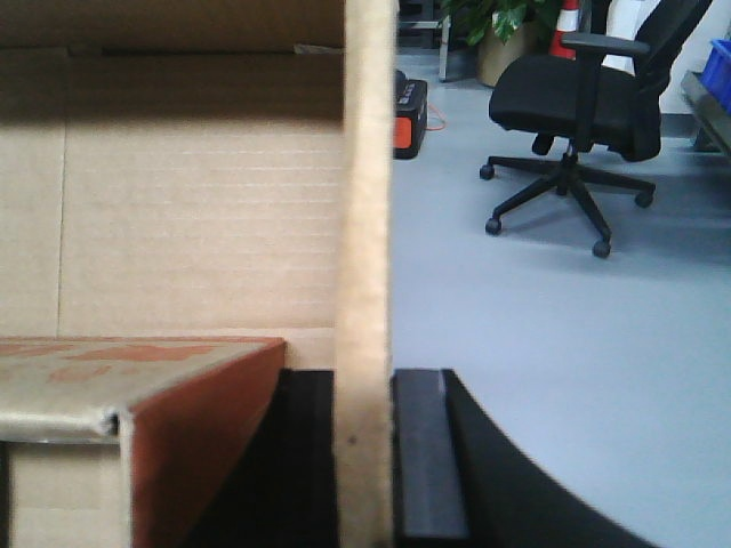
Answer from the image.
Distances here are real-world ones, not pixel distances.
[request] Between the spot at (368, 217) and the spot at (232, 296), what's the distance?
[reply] Close to 18.7 centimeters.
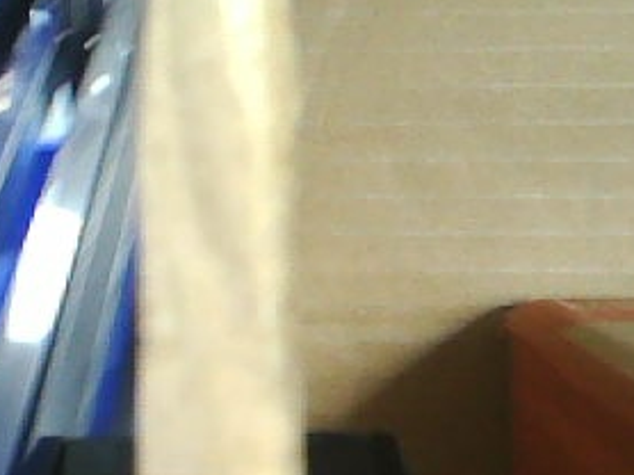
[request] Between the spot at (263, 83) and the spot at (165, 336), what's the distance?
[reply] Close to 2.1 centimeters.
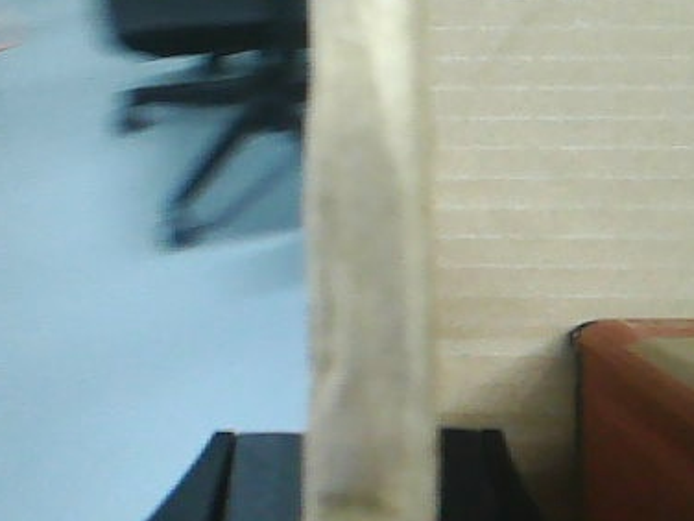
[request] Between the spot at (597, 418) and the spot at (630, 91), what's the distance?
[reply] Close to 8.7 centimeters.
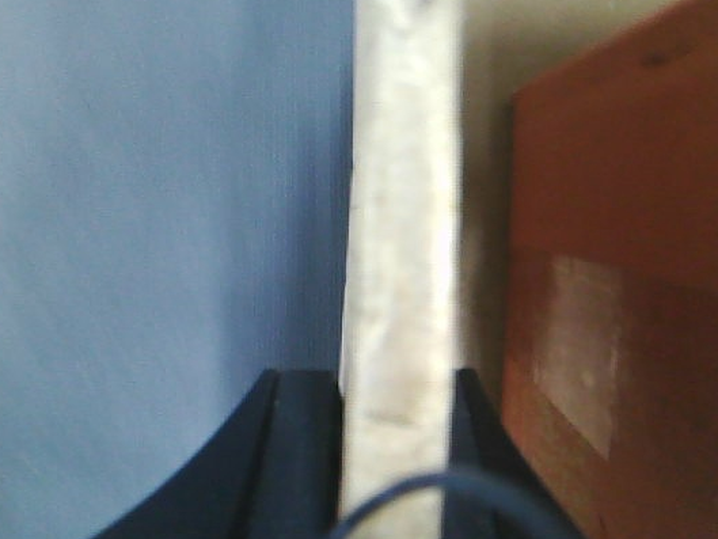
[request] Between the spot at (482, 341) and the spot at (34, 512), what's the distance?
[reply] Close to 19.0 centimeters.
